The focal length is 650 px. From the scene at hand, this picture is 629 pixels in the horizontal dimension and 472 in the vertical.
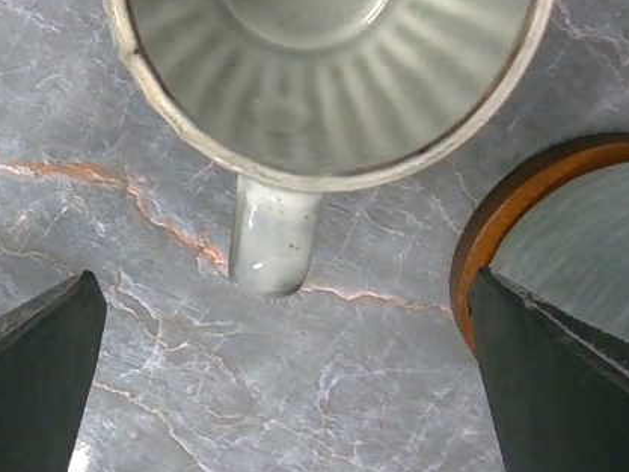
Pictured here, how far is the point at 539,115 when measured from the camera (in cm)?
22.6

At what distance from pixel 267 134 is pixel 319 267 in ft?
0.270

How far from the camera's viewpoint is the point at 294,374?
0.857 ft

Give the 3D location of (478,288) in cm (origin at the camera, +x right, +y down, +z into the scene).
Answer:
(3.6, 1.2, 14.7)

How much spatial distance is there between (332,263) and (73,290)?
4.96 inches

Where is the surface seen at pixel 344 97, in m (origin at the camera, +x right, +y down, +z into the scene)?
(0.009, -0.040, 0.189)

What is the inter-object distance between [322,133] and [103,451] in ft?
0.570

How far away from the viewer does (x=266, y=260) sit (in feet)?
0.495

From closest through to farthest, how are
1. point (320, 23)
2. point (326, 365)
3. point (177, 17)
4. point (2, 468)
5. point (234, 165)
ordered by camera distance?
point (2, 468) < point (234, 165) < point (177, 17) < point (320, 23) < point (326, 365)

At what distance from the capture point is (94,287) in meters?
0.145

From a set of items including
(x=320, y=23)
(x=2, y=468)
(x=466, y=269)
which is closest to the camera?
(x=2, y=468)

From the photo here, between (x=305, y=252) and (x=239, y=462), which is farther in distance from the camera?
(x=239, y=462)

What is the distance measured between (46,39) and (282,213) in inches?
4.21

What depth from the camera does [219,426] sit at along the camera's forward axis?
269 millimetres

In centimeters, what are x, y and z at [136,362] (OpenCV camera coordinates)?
(-6.9, 4.9, 25.1)

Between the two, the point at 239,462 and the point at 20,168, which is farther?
the point at 239,462

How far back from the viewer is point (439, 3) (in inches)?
6.78

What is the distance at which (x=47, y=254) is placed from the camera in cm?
22.7

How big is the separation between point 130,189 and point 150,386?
8.4 cm

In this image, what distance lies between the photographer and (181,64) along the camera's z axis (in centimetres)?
15.5

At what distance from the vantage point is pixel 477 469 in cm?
29.5

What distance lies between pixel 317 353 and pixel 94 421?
0.094m

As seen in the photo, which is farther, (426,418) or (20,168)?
(426,418)
